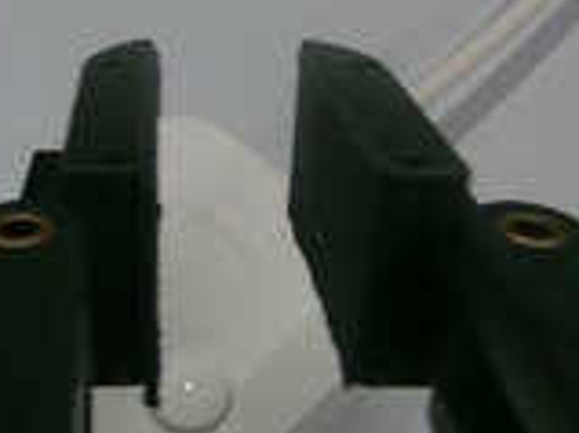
closest to lens, point (380, 311) or point (453, 16) = point (380, 311)
depth at point (52, 300) (mm) = 67
closer: point (497, 285) or point (238, 391) = point (497, 285)
closer: point (245, 380) or point (387, 354) = point (387, 354)
true distance point (497, 285) to point (245, 380) (mm) = 78
straight-line distance point (453, 16) to point (238, 391) (mm) = 153
point (380, 311) ↔ point (387, 354) distance (mm) = 6
